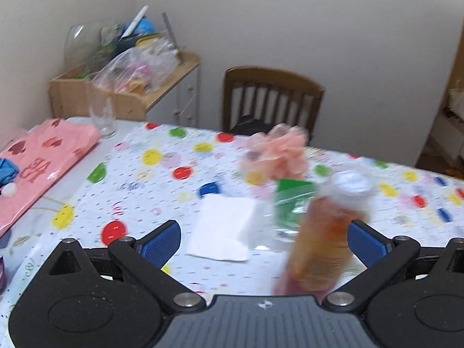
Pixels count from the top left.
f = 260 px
> Test: the white paper napkin width greater than 10 centimetres? Answer yes or no.
no
